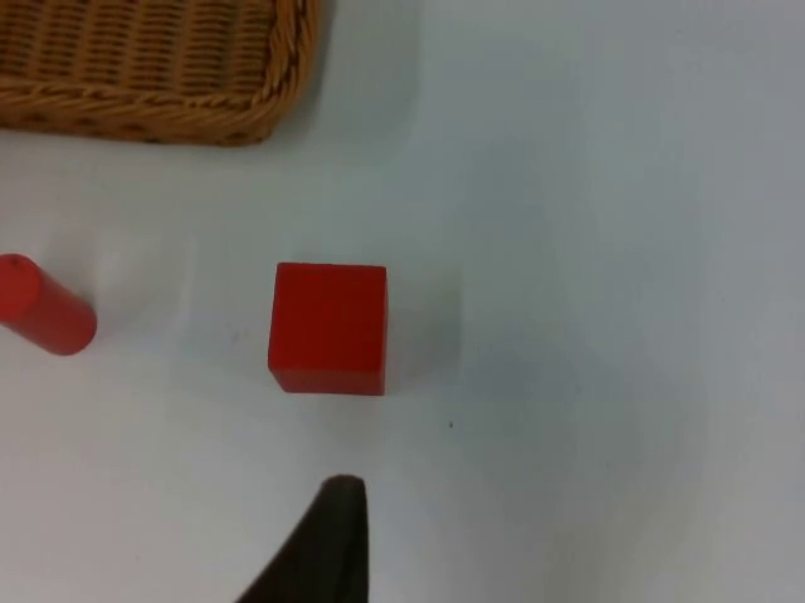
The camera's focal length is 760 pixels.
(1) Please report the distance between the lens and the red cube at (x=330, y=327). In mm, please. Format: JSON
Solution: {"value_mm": 322}
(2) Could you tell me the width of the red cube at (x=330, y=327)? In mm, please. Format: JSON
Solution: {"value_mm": 49}
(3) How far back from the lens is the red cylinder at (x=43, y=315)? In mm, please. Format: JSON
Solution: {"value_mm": 327}
